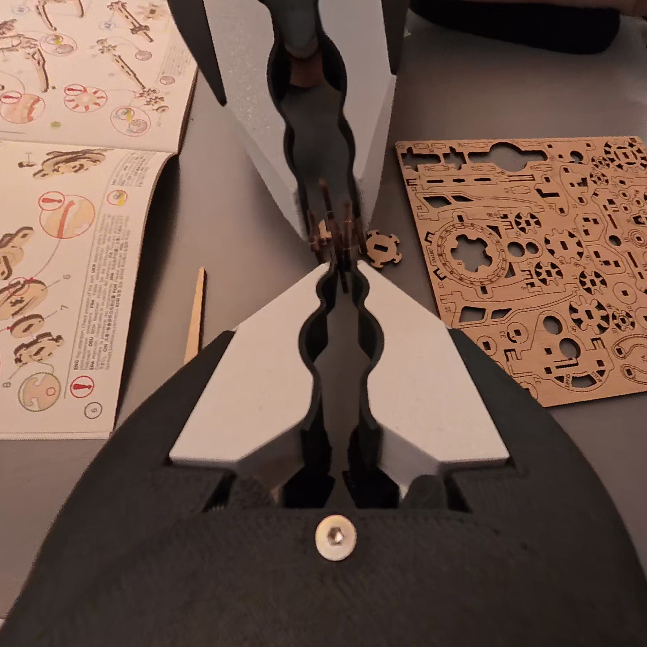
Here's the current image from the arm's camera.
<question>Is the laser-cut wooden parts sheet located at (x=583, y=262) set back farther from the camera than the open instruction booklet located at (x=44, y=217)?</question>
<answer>Yes.</answer>
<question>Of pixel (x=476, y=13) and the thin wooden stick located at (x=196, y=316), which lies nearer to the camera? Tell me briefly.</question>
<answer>The thin wooden stick located at (x=196, y=316), I think.</answer>
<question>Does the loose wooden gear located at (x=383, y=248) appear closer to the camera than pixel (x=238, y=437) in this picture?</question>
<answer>No.</answer>
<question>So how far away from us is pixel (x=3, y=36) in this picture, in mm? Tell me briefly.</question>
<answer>217 mm, roughly.</answer>
